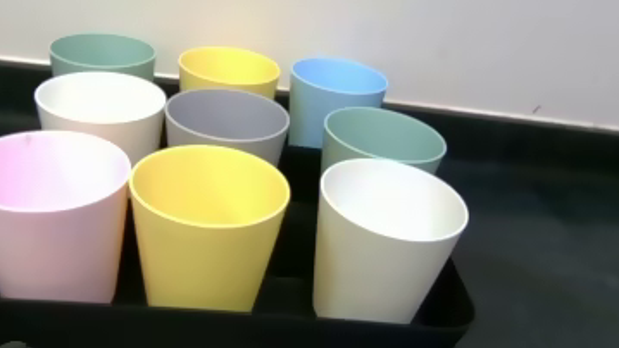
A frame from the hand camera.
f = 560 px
more remote of the yellow cup at 211,192 and the green cup at 88,47:
The green cup.
the yellow cup at 211,192 width, estimated:
6 cm.
the black tray at 276,336 distance from lens:
27 cm.
